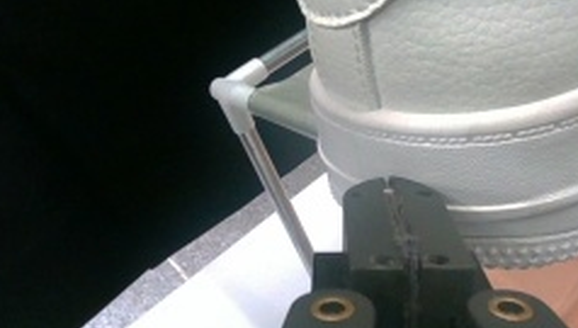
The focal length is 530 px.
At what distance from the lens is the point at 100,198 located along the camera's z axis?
1.171m

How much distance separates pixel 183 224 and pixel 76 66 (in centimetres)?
43.6

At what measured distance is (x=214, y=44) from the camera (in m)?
1.181

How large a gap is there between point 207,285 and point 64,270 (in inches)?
33.60

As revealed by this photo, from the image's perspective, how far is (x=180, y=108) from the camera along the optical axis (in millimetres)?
1190

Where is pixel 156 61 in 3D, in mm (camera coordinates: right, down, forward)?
(-269, -208, 1131)

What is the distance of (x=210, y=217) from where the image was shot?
1.336 metres

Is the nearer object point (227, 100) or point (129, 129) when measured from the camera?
point (227, 100)

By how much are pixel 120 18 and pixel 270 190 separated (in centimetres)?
88.0

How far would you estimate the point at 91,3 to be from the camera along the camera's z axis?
1.037 m

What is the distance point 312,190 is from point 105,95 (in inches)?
29.09

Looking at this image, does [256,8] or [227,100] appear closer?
[227,100]

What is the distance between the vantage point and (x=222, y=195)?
1.324 m

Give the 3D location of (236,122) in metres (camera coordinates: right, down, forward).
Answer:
(-0.025, -0.020, 0.269)

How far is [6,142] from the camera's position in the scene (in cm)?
104.7

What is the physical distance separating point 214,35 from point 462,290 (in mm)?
1153

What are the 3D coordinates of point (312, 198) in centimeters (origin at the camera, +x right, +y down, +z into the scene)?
(2.2, 3.2, 48.9)

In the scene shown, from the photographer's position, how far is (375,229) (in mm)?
89

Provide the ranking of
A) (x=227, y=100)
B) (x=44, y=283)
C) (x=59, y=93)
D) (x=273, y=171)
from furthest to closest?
(x=44, y=283) > (x=59, y=93) > (x=273, y=171) > (x=227, y=100)

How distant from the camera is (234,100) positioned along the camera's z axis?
259 millimetres

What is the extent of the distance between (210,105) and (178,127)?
0.085 metres

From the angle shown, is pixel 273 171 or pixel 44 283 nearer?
pixel 273 171

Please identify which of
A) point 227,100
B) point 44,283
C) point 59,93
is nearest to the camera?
point 227,100
